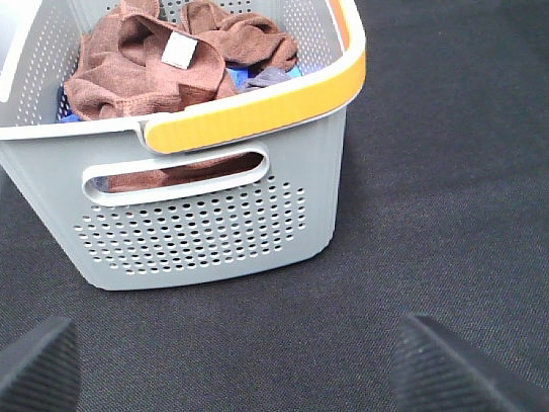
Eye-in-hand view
### If you push the towel near [141, 74] toward the centre of the photo, on which side of it are you, right or left?
Left.

### Which way should the wrist camera pan, right or left, to bring the towel near [141, 74] to the middle of the image?
Left.

